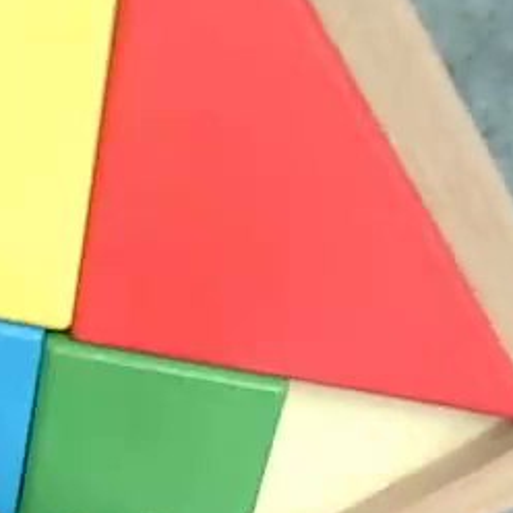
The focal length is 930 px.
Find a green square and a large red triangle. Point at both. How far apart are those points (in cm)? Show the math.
Green square: pixel (145, 437), depth ≈ 13.6 cm
Large red triangle: pixel (263, 238), depth ≈ 12.3 cm
Difference across the image ≈ 3.1 cm
Depth difference = 13.6 - 12.3 = 1.3 cm
Straight-line distance = √(difference across the image² + depth difference²) = √(3.1² + 1.3²) = 3.4 cm
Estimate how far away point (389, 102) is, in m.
0.115
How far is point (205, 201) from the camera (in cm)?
12.0
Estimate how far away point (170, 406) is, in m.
0.134
